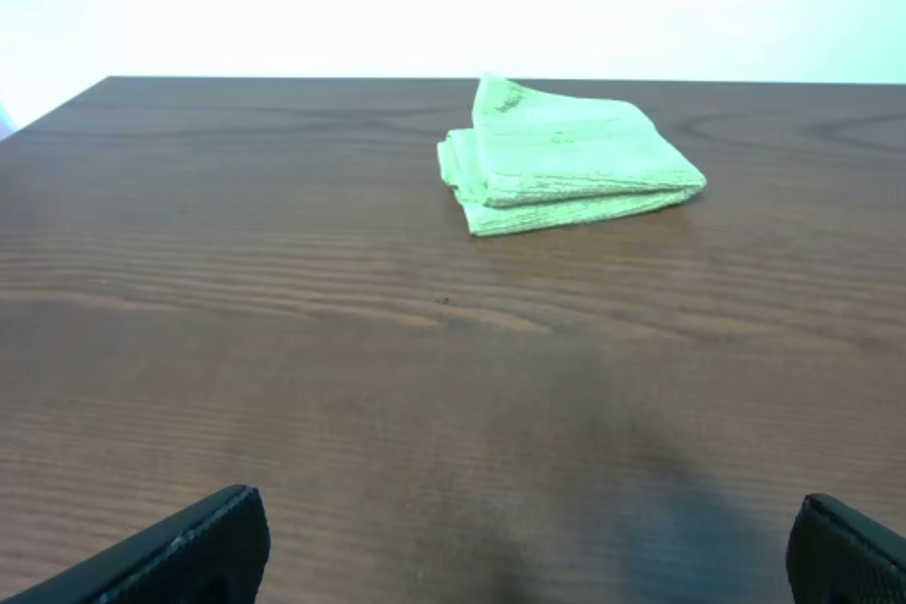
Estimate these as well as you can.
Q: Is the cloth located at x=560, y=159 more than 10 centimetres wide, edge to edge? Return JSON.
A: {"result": true}
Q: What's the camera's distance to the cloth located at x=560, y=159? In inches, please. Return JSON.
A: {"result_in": 14.8}
